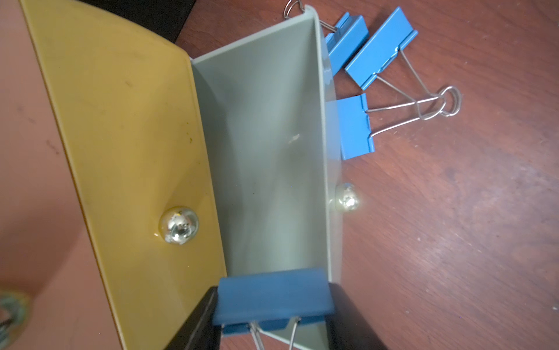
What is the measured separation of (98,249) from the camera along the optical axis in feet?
0.285

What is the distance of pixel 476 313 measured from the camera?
0.181 meters

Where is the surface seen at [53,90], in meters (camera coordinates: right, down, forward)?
(-0.089, -0.033, 0.078)

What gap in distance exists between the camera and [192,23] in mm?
253

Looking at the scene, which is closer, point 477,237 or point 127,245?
point 127,245

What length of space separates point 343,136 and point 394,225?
0.098m

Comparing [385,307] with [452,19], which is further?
[385,307]

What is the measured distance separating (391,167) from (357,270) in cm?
11.6

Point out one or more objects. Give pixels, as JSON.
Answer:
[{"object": "blue binder clip", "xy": [272, 298]}]

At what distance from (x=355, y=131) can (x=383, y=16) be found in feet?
0.300

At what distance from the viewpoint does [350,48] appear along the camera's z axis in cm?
17.3

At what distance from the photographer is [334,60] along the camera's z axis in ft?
0.579

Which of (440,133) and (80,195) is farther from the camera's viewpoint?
(440,133)

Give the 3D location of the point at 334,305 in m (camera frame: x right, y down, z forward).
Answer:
(0.023, 0.046, 0.077)

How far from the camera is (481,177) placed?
0.161m

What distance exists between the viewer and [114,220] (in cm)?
9.2

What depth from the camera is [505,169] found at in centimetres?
15.3

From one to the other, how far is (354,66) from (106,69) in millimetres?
178
